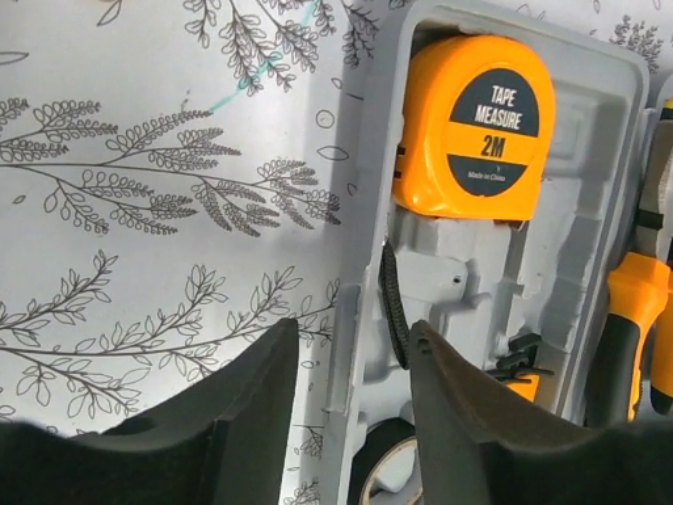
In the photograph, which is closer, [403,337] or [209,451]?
[209,451]

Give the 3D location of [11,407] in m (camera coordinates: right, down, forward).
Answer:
(-0.090, 0.043, 0.144)

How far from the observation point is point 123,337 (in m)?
0.15

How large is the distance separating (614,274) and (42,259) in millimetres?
214

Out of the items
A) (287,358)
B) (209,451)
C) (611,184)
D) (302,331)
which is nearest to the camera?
(209,451)

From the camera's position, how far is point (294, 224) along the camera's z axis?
0.553 ft

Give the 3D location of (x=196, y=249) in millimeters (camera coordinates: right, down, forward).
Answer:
(-42, -1, 156)

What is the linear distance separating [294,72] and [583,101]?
0.403 ft

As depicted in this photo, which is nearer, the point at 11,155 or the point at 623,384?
the point at 11,155

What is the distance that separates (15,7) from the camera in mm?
121

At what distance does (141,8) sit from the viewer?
0.13 metres

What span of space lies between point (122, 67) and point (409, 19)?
0.08 m

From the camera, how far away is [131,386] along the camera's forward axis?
158 millimetres

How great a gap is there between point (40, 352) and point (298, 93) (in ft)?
0.34

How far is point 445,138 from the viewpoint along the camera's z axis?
0.501ft

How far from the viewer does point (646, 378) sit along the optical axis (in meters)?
0.25

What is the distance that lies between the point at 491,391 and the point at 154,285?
0.10 metres

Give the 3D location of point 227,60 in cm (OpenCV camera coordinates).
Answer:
(-3.0, -5.3, 14.5)

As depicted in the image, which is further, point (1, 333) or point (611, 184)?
point (611, 184)

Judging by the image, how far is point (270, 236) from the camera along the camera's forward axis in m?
0.17

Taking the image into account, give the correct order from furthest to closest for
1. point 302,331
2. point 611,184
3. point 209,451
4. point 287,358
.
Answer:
point 611,184, point 302,331, point 287,358, point 209,451

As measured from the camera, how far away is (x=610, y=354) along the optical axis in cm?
21.7
